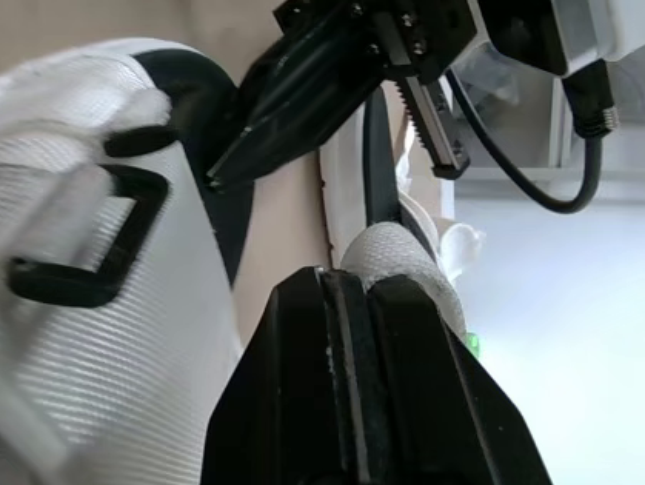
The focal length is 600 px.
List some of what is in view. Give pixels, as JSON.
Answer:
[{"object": "white strap", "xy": [401, 268]}]

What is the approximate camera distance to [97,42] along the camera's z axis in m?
0.16

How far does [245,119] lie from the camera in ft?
0.57

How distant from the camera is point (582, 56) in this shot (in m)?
0.16

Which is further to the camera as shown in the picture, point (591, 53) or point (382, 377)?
point (591, 53)

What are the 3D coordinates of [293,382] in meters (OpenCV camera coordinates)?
(-0.003, 0.015, 0.064)

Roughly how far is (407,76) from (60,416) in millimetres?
147

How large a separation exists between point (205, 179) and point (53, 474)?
0.10m

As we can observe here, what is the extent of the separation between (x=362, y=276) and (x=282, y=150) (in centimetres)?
9.6

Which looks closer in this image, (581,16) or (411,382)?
(411,382)

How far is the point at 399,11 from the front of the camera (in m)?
0.18

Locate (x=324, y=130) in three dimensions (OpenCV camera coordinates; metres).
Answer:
(0.000, -0.036, 0.193)

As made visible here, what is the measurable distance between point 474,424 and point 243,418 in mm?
24

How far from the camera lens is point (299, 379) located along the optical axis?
0.07m

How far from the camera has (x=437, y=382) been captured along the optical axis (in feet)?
0.22

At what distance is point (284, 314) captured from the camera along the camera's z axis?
74 millimetres

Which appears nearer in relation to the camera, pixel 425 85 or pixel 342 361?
pixel 342 361

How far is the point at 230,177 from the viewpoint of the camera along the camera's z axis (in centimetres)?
17.2
